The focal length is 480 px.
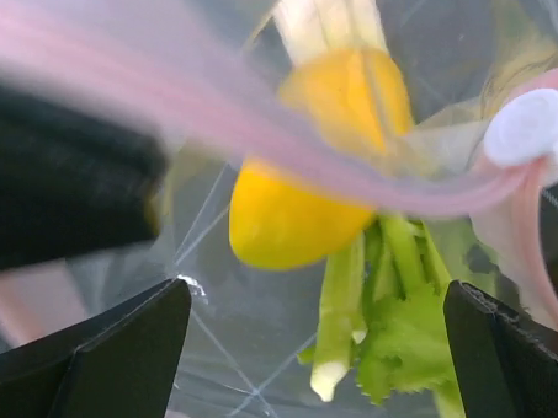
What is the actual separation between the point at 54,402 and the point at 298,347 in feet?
0.788

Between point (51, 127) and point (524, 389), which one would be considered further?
point (524, 389)

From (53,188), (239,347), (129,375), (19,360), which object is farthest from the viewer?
(239,347)

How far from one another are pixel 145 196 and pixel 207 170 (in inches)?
10.70

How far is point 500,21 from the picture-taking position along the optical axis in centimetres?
27.3

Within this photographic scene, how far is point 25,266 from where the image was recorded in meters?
0.067

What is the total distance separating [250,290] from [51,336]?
0.747 feet

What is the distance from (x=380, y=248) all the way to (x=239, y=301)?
0.576 ft

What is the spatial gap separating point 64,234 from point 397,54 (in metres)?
0.274

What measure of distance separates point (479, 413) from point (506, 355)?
0.021m

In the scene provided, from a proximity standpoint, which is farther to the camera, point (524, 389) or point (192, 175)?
point (192, 175)

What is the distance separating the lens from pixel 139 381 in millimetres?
110

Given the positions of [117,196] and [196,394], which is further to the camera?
[196,394]

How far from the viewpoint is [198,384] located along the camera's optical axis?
33.1 cm

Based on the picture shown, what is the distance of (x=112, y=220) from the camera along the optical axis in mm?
65

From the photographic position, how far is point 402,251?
0.537 feet

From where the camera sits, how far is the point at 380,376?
0.164m

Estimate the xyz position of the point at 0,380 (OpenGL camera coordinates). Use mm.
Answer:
(-39, -24, -70)

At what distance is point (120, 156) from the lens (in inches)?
2.73

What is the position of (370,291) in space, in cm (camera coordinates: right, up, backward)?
(3.2, -2.9, -16.6)

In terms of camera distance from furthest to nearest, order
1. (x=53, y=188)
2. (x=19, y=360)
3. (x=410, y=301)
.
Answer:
(x=410, y=301) → (x=19, y=360) → (x=53, y=188)

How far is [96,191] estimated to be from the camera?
0.064 metres

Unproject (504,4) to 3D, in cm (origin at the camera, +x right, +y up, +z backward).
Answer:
(13.1, 11.9, -27.4)
